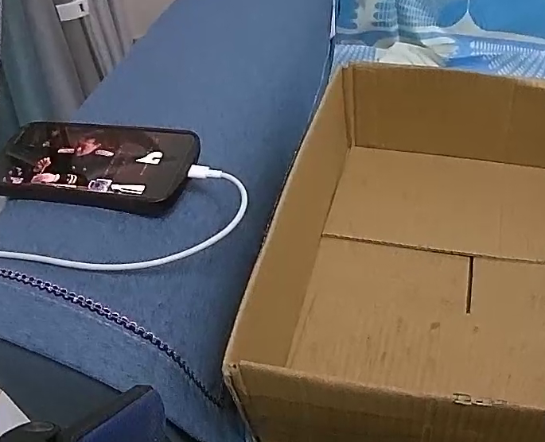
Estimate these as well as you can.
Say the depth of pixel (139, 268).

36 cm

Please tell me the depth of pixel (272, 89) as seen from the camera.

56 cm

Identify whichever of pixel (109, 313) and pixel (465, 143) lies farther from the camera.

pixel (465, 143)

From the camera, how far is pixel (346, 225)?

54 cm

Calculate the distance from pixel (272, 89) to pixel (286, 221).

18 cm

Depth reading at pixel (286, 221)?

44 cm

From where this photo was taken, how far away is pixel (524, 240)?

50 cm

